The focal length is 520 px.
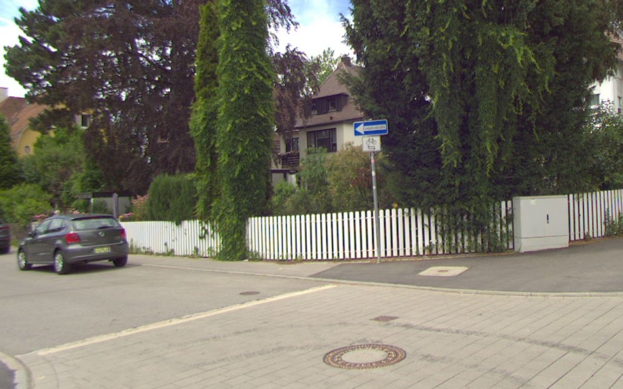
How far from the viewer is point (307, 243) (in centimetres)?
1252

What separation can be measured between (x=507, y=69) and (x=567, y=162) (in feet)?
9.10

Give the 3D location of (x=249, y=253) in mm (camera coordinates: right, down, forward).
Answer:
(-1514, 1417, 13510)

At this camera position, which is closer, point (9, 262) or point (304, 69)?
point (9, 262)

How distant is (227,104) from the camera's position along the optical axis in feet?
43.5

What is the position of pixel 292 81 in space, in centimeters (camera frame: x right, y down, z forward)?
(-109, -657, 3143)

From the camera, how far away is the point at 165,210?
16.7 metres

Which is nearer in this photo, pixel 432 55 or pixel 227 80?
pixel 432 55

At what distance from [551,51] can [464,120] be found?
6.89 feet

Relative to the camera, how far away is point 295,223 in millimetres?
12540

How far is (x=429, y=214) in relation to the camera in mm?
11231

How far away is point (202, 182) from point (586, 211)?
32.0ft

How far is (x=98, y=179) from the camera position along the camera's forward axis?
39334mm

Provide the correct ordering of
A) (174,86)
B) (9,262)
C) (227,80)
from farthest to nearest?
(174,86)
(9,262)
(227,80)

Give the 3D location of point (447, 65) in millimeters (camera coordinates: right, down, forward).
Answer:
(2581, -2355, 9616)

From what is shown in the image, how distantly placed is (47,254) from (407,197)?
32.1 feet

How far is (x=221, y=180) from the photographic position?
1415 centimetres

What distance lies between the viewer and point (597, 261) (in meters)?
8.79

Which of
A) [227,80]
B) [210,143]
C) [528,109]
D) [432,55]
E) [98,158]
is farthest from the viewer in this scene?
[98,158]

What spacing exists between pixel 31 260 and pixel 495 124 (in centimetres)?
1276

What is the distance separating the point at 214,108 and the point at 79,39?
1987cm

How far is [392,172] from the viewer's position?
36.8 feet

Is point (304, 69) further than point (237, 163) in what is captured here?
Yes
